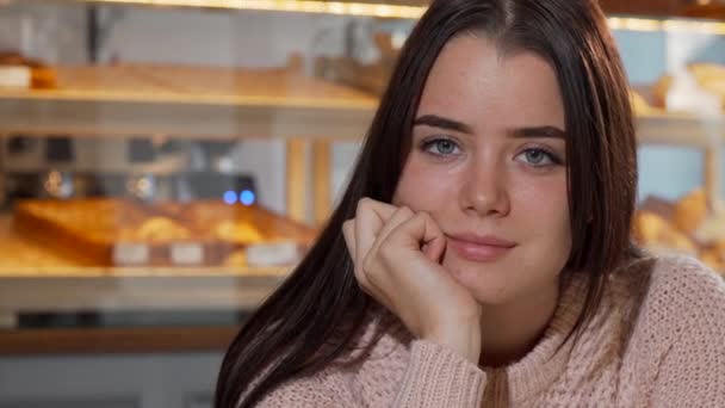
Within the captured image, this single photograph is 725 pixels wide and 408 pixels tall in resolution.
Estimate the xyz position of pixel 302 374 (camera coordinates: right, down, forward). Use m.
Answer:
(-0.07, 0.20, 1.40)

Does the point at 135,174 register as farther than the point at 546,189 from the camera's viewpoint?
Yes

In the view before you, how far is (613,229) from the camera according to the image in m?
1.43

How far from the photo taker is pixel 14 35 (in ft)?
8.11

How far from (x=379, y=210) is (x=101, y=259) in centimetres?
128

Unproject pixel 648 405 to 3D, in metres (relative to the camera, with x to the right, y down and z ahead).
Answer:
(0.36, 0.25, 1.48)

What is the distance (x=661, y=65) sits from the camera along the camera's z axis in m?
2.76

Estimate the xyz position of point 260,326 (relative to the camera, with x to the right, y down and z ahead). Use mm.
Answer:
(-127, 152, 1467)

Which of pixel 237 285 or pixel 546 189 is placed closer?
pixel 546 189

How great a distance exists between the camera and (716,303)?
4.86 feet

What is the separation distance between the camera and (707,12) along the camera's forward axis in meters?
2.74

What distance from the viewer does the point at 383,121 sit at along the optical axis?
138cm

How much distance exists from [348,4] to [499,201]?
1.34m

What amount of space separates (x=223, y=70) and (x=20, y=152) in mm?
465

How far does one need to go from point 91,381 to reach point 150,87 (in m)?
0.64

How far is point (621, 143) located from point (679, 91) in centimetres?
145

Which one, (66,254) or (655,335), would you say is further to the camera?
(66,254)

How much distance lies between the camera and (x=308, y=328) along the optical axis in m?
1.43

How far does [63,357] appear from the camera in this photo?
2.52 m

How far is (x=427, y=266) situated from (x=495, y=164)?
14 centimetres

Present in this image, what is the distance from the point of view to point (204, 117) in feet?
8.30
